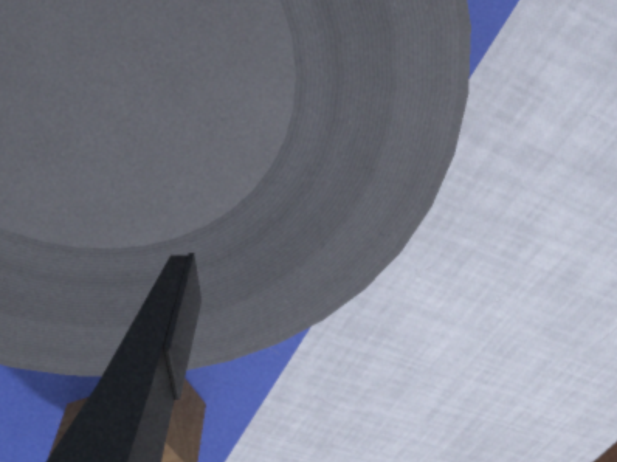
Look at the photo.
Input: Determine the left-right offset of pixel 392,65 from the fingertips.
Output: Left: 0.003 meters
Input: Exercise: find the lateral displacement from the fingertips to the plate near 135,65.
Output: Left: 0.085 meters
Input: Are the gripper and pixel 368,87 aligned to within 0.03 meters?
Output: Yes
